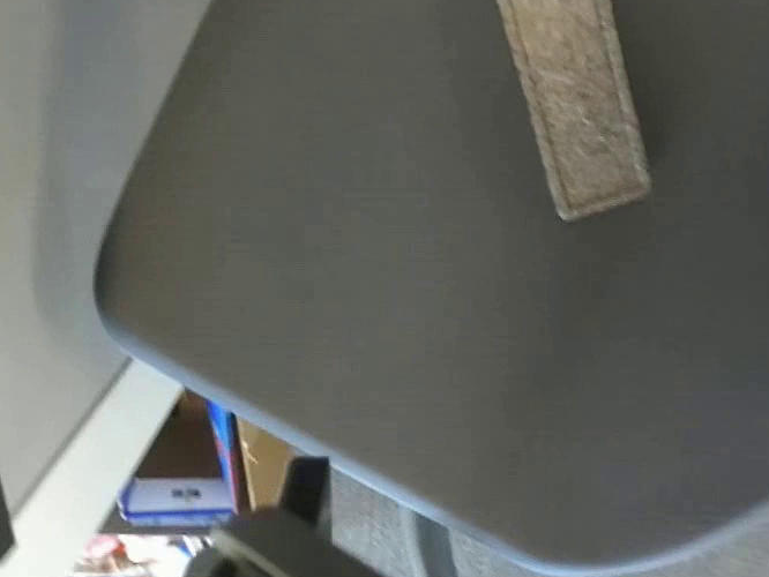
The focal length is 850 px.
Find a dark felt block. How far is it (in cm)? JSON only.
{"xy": [575, 81], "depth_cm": 44.1}
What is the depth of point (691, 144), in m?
0.460
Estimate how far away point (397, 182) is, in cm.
48.7
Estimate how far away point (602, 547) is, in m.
0.587
